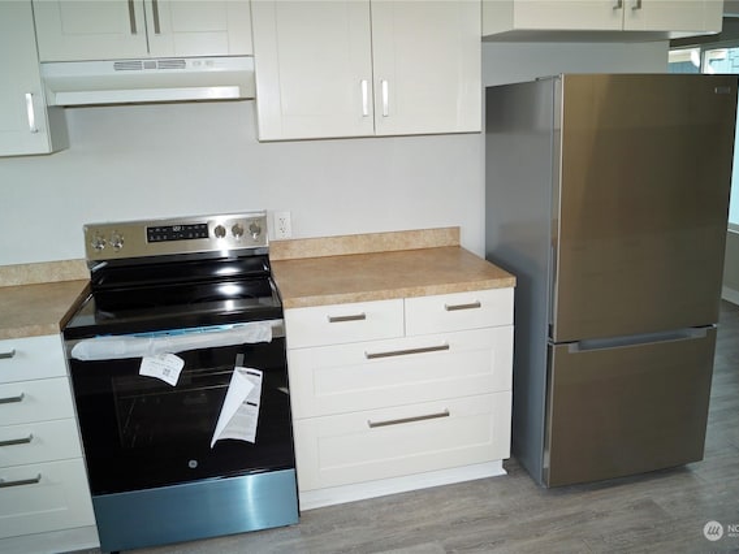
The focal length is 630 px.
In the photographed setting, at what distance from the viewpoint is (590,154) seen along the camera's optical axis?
2176mm

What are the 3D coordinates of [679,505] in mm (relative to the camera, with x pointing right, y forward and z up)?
(1205, 2428, -887)

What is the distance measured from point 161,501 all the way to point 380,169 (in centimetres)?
159

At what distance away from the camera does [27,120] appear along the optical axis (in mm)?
2199

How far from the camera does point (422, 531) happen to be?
2.36 m

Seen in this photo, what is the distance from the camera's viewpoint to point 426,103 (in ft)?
8.12

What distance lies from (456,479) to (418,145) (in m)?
1.46

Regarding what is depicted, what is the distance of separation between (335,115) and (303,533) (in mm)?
1579

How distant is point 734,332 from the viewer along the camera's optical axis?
13.6ft

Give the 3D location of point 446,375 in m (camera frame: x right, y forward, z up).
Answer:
(0.30, 2.45, -0.38)

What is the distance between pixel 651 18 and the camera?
2.41 m

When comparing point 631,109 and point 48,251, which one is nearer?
point 631,109

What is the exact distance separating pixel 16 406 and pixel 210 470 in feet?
2.19

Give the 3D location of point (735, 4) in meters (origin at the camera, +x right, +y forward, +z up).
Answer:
(1.75, 2.97, 1.30)

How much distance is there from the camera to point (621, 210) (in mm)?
2253

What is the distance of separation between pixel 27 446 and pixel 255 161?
135cm

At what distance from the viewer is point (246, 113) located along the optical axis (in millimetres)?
2620

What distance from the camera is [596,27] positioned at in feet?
7.79

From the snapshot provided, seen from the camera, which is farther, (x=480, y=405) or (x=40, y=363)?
(x=480, y=405)

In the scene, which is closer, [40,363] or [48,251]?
[40,363]

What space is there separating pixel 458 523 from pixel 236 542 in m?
0.83
